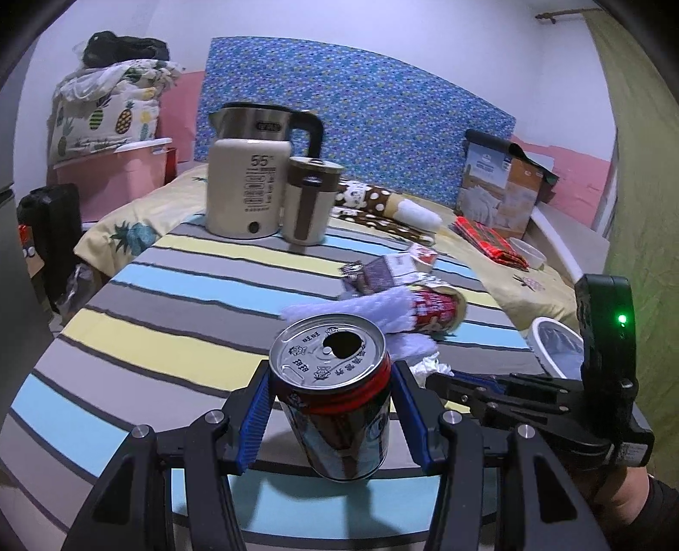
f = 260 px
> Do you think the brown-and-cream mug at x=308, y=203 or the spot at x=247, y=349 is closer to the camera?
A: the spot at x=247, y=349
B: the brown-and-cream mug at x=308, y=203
A
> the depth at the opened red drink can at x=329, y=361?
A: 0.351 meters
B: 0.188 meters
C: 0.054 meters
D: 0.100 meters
D
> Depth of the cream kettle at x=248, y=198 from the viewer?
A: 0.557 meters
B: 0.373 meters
B
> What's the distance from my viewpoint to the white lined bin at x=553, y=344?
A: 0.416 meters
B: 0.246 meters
A
